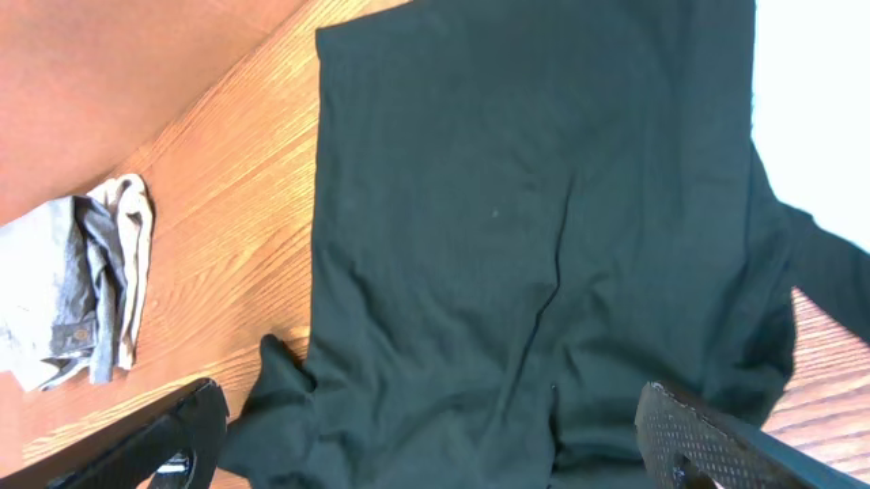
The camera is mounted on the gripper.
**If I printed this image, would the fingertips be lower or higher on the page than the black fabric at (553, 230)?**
Lower

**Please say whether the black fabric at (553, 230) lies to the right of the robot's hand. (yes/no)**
Yes

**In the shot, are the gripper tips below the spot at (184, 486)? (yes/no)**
No

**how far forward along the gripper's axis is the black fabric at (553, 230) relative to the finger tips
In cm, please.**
About 26.7 cm

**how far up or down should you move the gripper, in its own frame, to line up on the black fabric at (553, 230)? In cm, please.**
Down 7.2 cm

